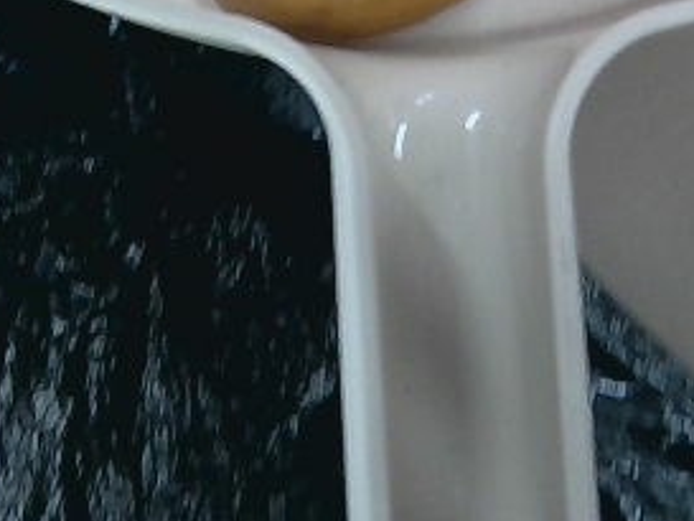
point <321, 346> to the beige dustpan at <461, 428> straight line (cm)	20.9
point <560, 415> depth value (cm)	13.6
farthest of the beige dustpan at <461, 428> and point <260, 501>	point <260, 501>
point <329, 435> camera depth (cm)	34.8
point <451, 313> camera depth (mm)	147
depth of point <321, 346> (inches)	13.9
